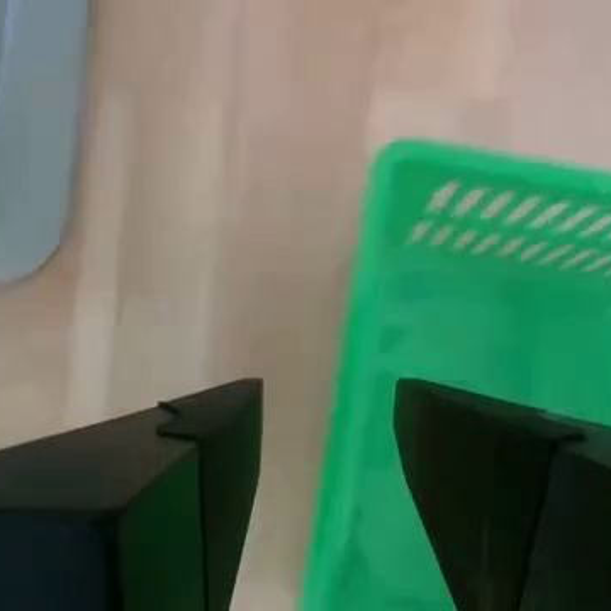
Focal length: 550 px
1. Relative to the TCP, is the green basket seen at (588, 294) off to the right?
Yes
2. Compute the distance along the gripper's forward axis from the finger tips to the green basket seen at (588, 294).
70 mm
